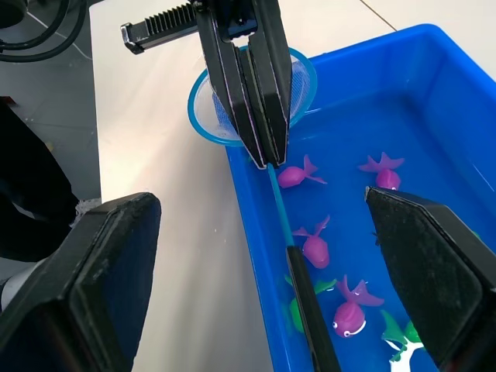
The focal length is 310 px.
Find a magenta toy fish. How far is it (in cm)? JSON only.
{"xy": [349, 323], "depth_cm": 19.4}
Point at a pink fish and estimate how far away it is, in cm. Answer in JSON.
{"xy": [388, 178], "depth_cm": 24.3}
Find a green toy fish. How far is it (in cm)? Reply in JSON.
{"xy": [326, 286], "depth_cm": 21.6}
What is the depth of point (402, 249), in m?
0.078
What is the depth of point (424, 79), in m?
0.270
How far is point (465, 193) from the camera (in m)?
0.237
